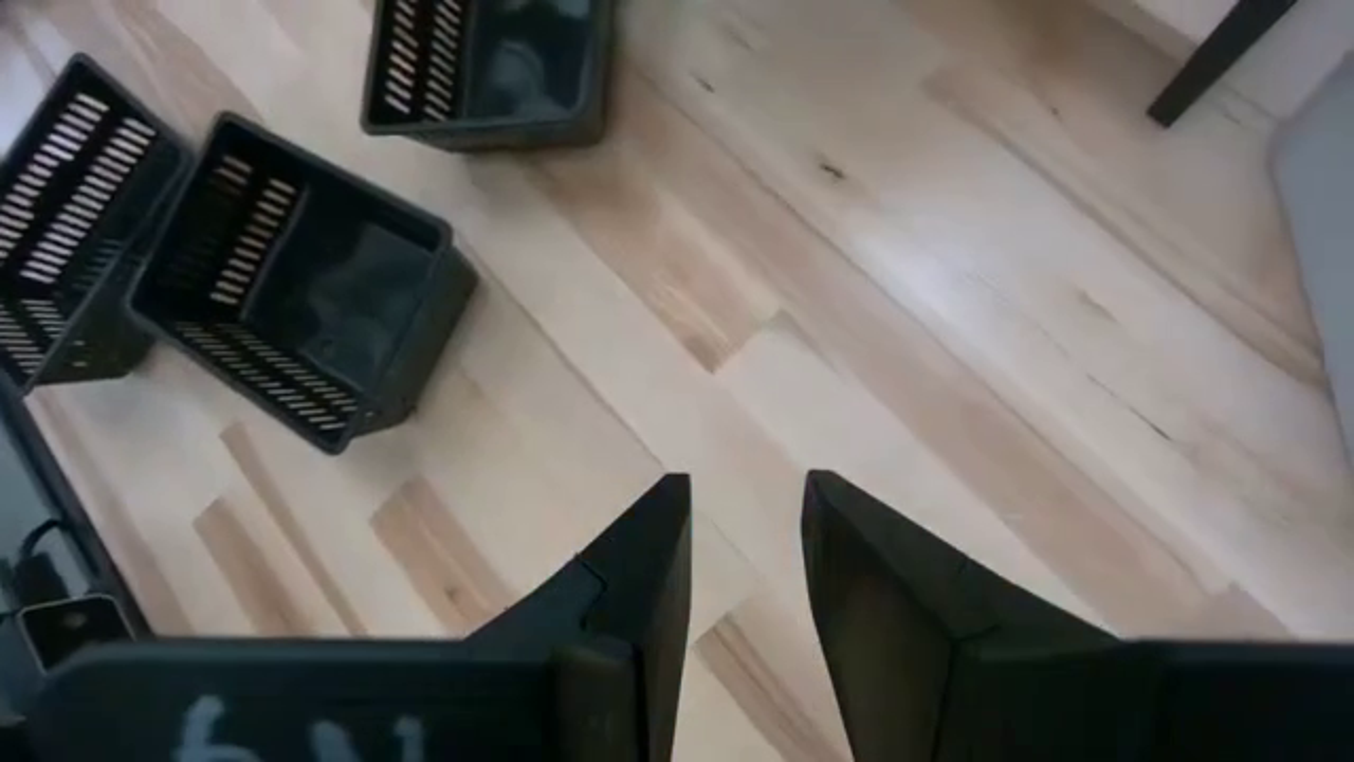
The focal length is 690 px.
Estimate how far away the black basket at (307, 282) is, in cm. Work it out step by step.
Real span ~ 14.9 cm
Edges: (169, 225), (434, 362)
Apparent span = sqrt((434 - 169)**2 + (362 - 225)**2) = 298 px
Depth = focal length * real span / apparent span = 690 * 14.9 / 298 = 34.5 cm
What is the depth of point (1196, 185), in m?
0.268
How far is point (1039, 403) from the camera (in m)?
0.274
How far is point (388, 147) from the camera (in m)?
0.377
